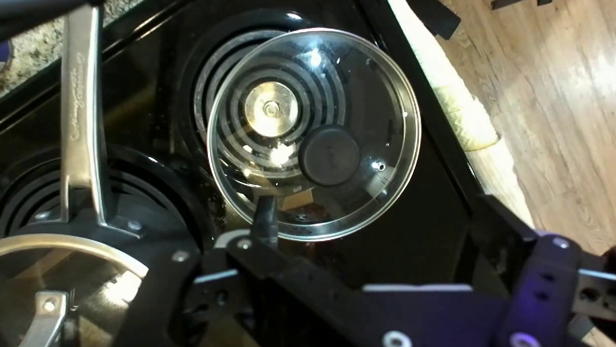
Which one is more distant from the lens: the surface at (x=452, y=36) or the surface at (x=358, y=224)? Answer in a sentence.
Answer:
The surface at (x=452, y=36) is further.
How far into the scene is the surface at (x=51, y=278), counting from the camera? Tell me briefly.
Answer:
Looks like 10.7 in.
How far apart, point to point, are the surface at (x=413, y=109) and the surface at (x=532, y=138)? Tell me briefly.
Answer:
Looks like 52.5 in.
